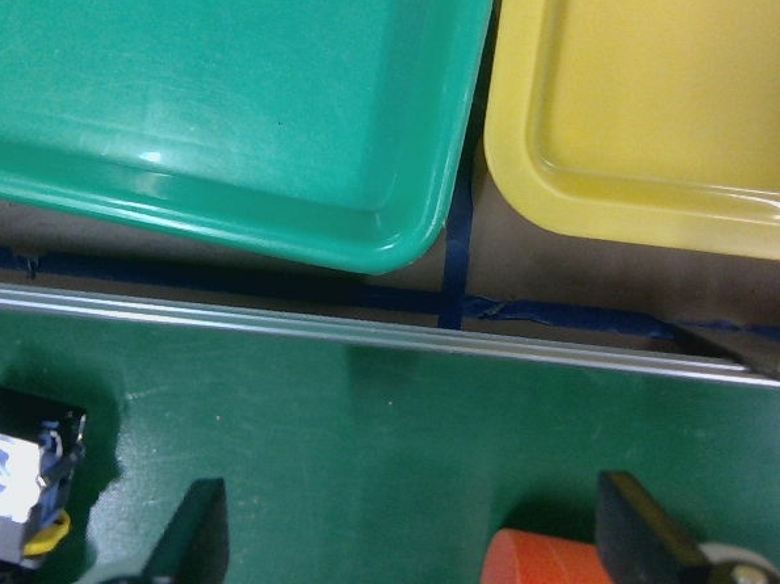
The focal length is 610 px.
the yellow tray seen at x=632, y=124 vertical alignment error from the tool axis, hand camera:
up 10.5 cm
the yellow tray seen at x=632, y=124 lateral side vs the fingertips:
right
depth to the yellow tray seen at x=632, y=124:
24.0 cm
